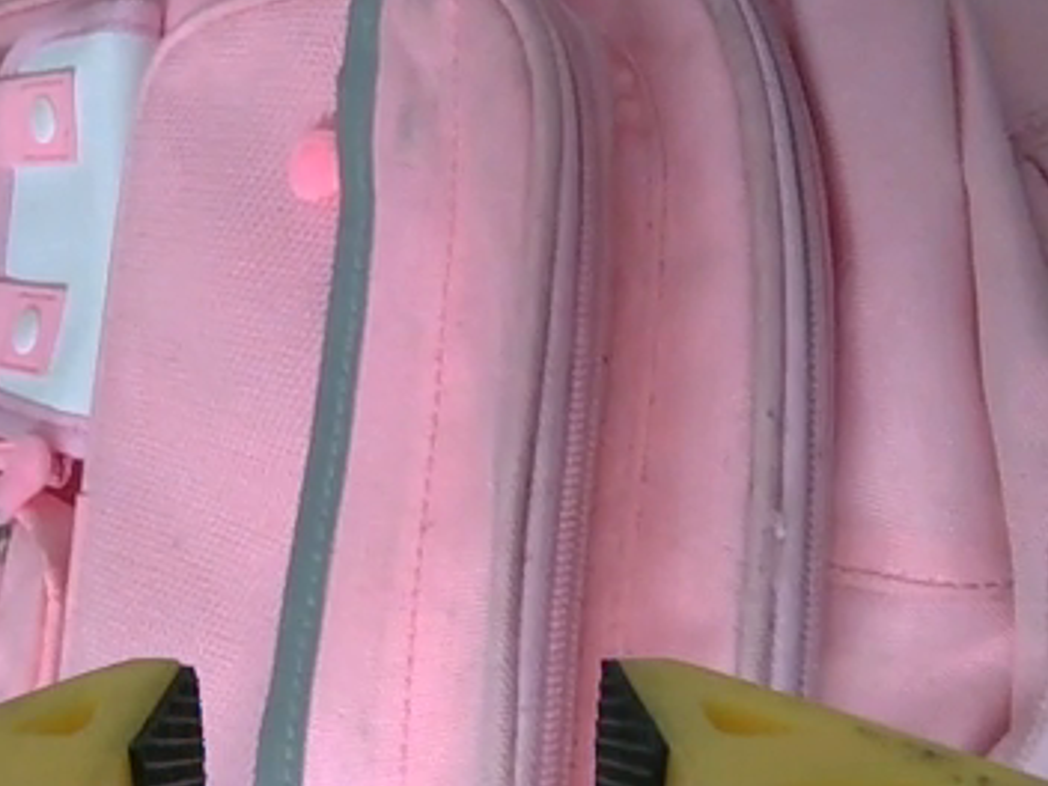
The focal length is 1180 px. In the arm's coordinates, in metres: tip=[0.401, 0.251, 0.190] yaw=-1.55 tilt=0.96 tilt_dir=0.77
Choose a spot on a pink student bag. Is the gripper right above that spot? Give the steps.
Pink student bag: at (474, 233)
Where the gripper would land: (928, 613)
Gap right in the image ≈ -0.064 m
Gap up in the image ≈ 0.064 m
Image right, in the arm's axes = (cos(yaw), sin(yaw)) = (cos(-1.55), sin(-1.55)) = (0.021, -1.000)
Image up, in the arm's axes = (-sin(yaw), cos(yaw)) = (1.000, 0.021)
Move = gap right · image right + gap up · image up = -0.064 · (0.021, -1.000) + 0.064 · (1.000, 0.021) = (0.063, 0.065) m
Target = tip + move = (0.401, 0.251) + (0.063, 0.065) = (0.464, 0.316) m
Length of the move = √(0.063² + 0.065²) = 0.091 m
Lined up (within 0.02 m)? 0.091 ≥ 0.02, so no
